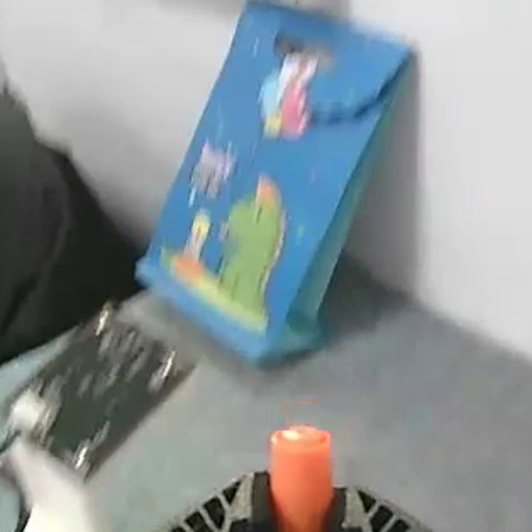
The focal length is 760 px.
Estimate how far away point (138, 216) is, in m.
1.056
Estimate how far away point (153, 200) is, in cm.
100.4
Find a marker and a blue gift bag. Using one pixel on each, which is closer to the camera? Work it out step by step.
Marker: at (297, 476), depth ≈ 12.0 cm
Blue gift bag: at (278, 190), depth ≈ 63.9 cm
Comparison: 12.0 < 63.9
Closer: marker
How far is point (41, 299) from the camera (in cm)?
81.8
